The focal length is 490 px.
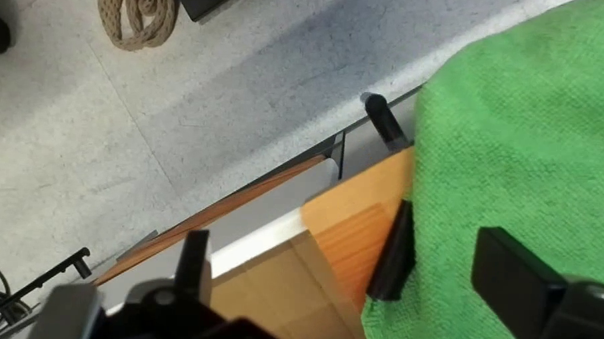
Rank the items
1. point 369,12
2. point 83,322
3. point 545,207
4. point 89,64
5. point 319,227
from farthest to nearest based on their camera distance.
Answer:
point 89,64 > point 369,12 > point 319,227 > point 545,207 > point 83,322

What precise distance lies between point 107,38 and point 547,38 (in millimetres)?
811

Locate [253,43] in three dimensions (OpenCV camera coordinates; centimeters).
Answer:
(-8.3, -21.3, 83.5)

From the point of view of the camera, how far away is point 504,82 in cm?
21.1

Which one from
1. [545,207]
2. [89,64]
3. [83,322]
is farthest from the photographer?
[89,64]

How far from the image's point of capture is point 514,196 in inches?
8.38

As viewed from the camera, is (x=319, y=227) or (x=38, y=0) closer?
(x=319, y=227)

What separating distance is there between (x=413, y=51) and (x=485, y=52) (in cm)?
61.4

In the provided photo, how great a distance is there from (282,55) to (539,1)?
0.396m

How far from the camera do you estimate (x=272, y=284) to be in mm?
343

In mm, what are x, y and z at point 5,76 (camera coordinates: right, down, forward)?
(-562, -178, 895)

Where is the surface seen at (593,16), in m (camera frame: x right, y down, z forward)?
(0.117, -0.062, 0.211)

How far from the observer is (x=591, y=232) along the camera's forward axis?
0.704 ft

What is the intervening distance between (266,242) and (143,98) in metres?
0.691

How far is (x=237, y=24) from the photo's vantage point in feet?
2.731

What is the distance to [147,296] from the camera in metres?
0.110

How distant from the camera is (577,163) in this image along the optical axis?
209 millimetres

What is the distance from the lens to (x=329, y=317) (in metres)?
0.348

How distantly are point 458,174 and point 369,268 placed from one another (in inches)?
2.48

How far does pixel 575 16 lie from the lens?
21.5 centimetres

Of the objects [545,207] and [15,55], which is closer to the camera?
[545,207]

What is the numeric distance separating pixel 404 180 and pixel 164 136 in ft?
2.368

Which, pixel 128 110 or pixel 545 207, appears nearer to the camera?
pixel 545 207
